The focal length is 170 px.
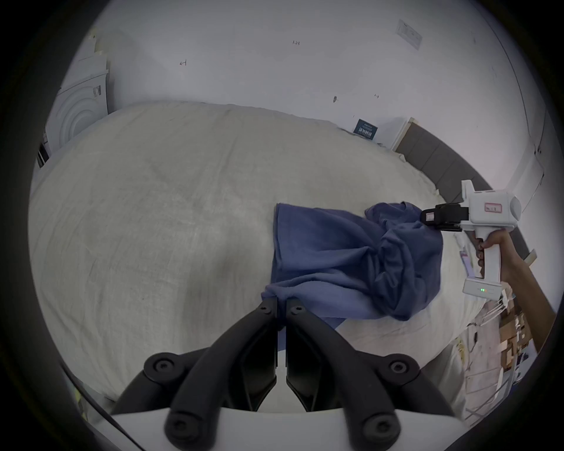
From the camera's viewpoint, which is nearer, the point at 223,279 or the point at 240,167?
the point at 223,279

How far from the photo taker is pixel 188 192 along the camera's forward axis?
9.92 inches

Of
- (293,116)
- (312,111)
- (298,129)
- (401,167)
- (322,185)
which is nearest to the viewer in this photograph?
(322,185)

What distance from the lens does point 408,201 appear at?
47.0 centimetres

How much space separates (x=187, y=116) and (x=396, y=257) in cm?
77.2

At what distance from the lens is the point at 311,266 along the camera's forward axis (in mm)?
206

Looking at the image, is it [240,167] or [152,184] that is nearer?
[152,184]

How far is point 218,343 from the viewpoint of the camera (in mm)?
58

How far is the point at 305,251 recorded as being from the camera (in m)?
0.23

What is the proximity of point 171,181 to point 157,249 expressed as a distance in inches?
5.55

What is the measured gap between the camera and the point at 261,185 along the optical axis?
0.31 metres

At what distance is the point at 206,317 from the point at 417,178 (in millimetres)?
1025

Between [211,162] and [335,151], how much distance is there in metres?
0.43

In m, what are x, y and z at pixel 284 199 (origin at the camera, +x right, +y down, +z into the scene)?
(0.003, -0.048, 0.302)

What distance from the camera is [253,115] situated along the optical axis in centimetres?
62.9

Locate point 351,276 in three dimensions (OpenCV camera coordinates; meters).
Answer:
(0.095, 0.069, 0.210)

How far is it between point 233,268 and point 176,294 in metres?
0.08

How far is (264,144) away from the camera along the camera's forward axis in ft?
1.40

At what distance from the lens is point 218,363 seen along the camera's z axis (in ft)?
0.15

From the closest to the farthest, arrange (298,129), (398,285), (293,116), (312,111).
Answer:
1. (398,285)
2. (298,129)
3. (293,116)
4. (312,111)

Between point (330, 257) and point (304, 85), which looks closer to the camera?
point (330, 257)

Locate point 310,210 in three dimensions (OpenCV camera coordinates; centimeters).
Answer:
(4.5, -2.5, 26.8)

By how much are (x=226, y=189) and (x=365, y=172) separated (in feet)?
1.48
